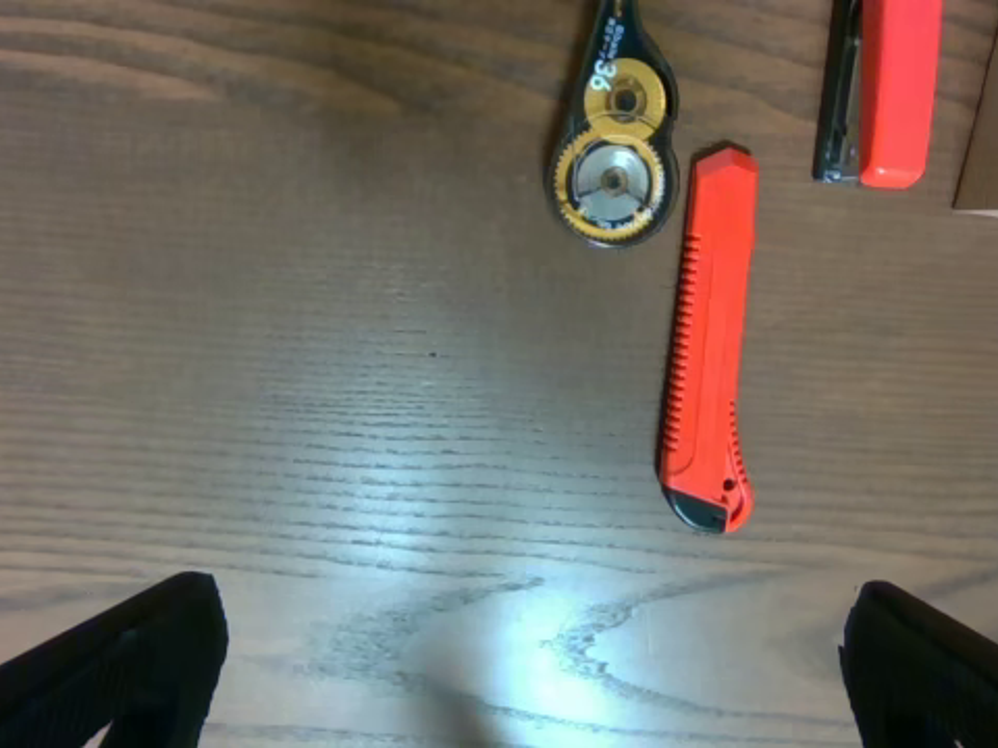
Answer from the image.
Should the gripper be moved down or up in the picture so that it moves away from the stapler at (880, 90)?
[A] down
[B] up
A
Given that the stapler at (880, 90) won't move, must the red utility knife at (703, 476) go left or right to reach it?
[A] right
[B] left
A
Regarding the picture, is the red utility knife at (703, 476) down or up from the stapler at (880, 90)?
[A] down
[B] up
A
